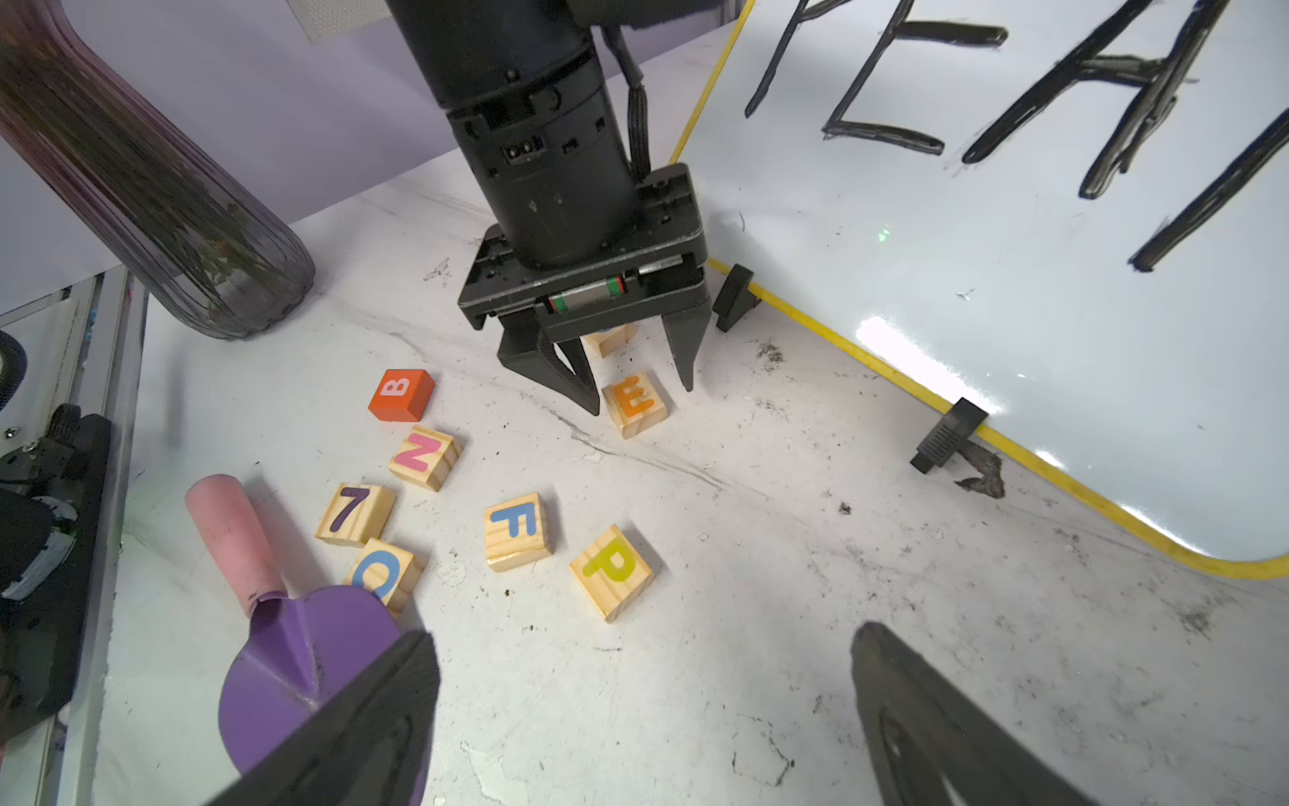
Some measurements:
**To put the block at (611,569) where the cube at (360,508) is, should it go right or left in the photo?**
Left

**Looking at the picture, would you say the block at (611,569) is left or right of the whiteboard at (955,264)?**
Left

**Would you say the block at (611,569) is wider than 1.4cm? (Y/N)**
Y

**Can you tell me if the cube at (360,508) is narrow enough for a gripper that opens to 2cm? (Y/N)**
N

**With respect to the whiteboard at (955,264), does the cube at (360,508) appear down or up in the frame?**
Down

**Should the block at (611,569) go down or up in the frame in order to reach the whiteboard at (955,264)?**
Up

